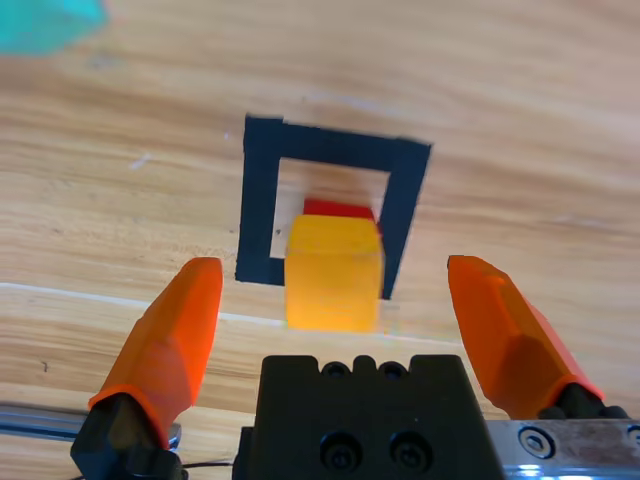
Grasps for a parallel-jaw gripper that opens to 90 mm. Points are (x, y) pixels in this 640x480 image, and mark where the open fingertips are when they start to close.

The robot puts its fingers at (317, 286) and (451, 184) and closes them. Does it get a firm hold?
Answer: No

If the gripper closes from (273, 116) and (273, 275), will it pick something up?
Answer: No

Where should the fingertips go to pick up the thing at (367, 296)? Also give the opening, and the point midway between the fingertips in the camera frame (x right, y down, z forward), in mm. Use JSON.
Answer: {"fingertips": [[268, 260], [396, 263]], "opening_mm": 61, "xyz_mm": [6, 7, 188]}

